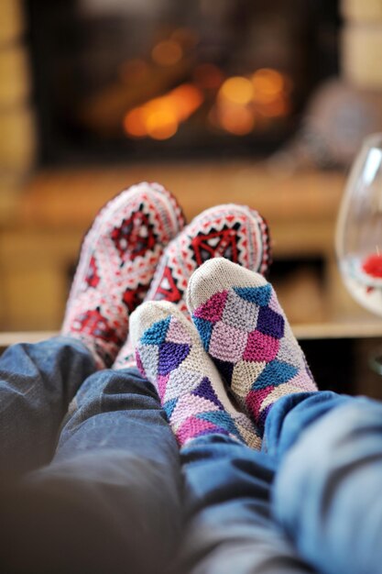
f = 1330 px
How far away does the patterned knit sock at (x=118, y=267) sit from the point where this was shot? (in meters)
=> The depth at the patterned knit sock at (x=118, y=267) is 1.61 m.
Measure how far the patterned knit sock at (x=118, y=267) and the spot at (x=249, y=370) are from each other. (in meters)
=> Measured in 3D, the distance from the patterned knit sock at (x=118, y=267) to the spot at (x=249, y=370) is 0.33 m.
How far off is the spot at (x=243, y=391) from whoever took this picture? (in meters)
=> The estimated depth of the spot at (x=243, y=391) from the camera is 1.32 m.
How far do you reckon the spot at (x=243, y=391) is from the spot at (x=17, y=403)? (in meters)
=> Taking depth into account, the spot at (x=243, y=391) and the spot at (x=17, y=403) are 0.23 m apart.
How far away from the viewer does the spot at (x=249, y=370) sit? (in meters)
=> The spot at (x=249, y=370) appears at a camera distance of 1.33 m.
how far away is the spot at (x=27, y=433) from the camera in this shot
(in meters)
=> In camera coordinates, the spot at (x=27, y=433) has a depth of 1.25 m.
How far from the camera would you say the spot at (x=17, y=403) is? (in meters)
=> The depth at the spot at (x=17, y=403) is 1.26 m.
